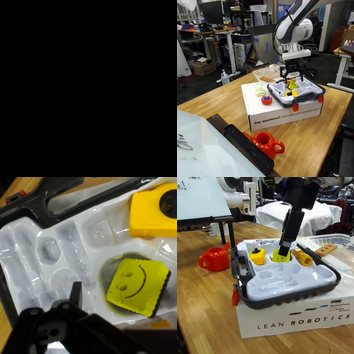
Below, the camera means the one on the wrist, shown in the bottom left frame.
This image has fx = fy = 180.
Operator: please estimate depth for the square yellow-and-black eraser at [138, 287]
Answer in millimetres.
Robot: 170
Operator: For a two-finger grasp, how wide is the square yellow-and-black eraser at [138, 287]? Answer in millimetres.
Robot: 49
